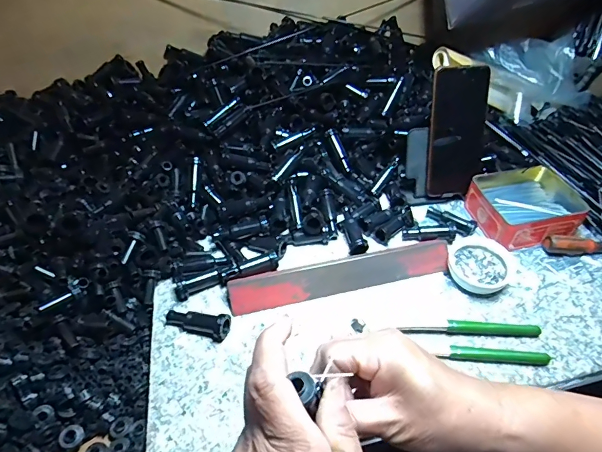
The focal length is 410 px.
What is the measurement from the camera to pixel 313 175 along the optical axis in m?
0.563

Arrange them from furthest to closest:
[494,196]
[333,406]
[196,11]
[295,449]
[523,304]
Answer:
[196,11] → [494,196] → [523,304] → [333,406] → [295,449]

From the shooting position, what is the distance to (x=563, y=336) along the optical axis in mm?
418

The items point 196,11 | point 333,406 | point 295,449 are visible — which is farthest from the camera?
point 196,11

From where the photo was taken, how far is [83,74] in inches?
26.93

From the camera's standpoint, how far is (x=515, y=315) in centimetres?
43.8

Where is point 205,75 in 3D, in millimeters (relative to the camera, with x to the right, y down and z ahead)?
(-143, -228, 636)

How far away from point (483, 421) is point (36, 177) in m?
0.551

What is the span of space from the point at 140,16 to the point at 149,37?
32mm

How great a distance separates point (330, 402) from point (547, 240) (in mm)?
412

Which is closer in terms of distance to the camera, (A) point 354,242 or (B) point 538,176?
(A) point 354,242

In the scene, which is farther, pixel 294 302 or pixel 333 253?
pixel 333 253

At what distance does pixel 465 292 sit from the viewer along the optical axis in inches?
18.09

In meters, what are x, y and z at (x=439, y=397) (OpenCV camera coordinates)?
(0.082, 0.101, 0.234)

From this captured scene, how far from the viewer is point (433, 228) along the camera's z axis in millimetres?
512

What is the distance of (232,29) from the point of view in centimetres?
67.7

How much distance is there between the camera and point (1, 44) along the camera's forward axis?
63.9cm

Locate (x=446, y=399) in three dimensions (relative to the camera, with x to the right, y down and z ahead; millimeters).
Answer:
(86, 102, 234)

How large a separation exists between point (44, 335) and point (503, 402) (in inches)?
16.89

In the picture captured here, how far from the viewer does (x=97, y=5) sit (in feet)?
2.072

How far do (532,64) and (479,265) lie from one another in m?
0.433

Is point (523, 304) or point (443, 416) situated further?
point (523, 304)

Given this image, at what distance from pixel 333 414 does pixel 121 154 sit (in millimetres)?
545
